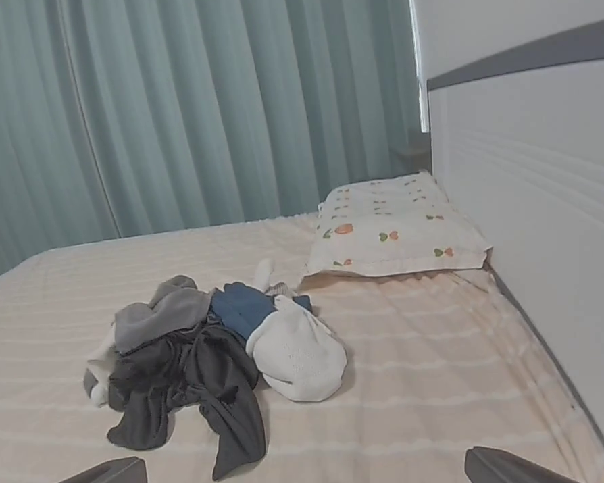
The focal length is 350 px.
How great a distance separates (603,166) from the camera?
0.308 m

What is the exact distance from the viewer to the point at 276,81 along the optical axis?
1572 mm

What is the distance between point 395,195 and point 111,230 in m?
1.661

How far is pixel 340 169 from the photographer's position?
5.613ft

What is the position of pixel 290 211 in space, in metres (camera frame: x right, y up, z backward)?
(-0.060, 0.151, -1.790)

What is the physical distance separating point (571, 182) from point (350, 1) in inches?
56.71

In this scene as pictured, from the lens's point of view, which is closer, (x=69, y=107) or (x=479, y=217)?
(x=479, y=217)

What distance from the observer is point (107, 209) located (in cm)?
190.1

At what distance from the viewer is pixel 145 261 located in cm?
120.3

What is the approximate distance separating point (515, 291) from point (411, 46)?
1.310 metres

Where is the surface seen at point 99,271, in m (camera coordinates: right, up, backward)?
(-0.751, -0.099, -1.185)

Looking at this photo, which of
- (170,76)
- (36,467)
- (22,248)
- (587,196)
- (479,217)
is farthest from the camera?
(22,248)

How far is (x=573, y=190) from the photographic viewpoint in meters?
0.372

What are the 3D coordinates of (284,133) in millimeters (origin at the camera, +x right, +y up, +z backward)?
(-81, 516, -1654)

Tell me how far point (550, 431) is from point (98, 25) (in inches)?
89.78

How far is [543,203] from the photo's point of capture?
1.493 feet

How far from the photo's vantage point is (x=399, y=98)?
156.0 cm

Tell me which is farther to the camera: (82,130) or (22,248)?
(22,248)

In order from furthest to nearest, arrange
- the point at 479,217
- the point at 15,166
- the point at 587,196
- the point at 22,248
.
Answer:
the point at 22,248, the point at 15,166, the point at 479,217, the point at 587,196

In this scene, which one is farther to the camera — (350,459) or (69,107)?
(69,107)

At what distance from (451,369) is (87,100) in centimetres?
209.5

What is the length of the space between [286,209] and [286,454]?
1.465 metres

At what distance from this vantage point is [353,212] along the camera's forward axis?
975mm
